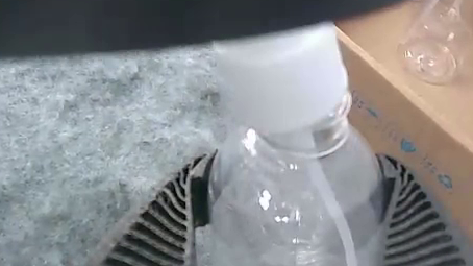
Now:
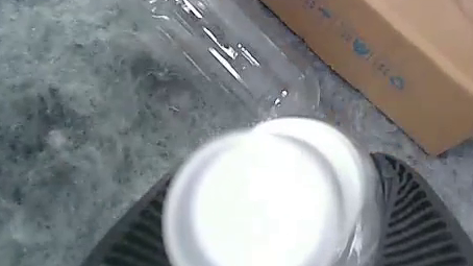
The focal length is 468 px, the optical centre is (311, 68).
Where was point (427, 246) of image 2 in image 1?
on the gripper
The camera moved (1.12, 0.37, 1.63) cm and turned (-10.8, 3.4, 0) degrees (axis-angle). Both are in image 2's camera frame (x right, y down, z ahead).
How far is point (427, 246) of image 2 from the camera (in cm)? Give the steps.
Match in image 1: it moves with the camera, so can't triangulate
Estimated depth ≈ 9.2 cm
